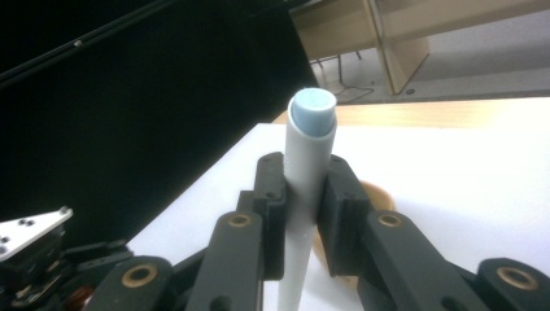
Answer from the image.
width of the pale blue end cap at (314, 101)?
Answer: 1.1 centimeters
